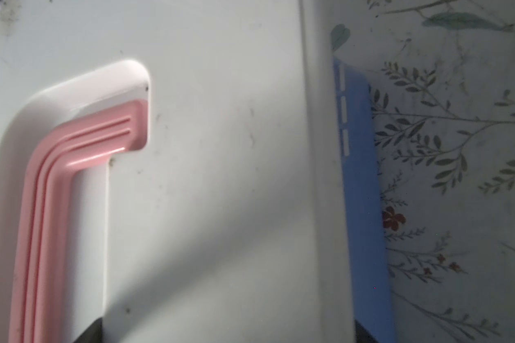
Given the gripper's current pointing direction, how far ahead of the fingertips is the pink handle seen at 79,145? 0.033 meters
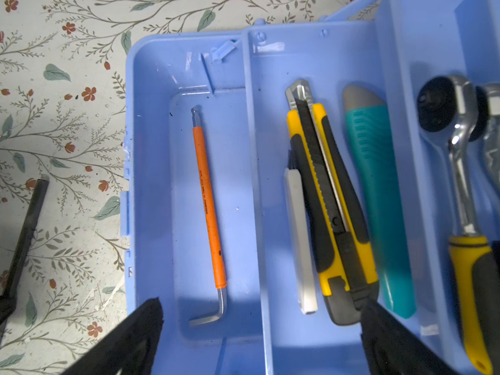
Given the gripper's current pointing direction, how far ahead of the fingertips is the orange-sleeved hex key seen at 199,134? 0.169 meters
